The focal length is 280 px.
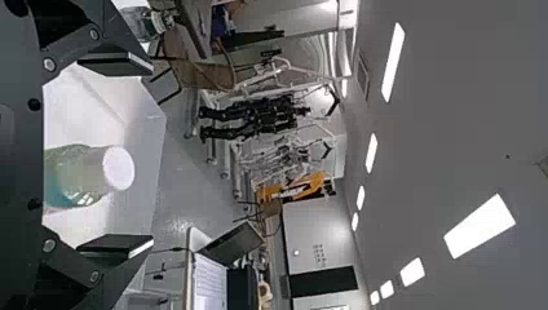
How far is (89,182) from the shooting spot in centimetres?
23.5

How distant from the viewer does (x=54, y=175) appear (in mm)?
234

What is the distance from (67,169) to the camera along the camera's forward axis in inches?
9.26
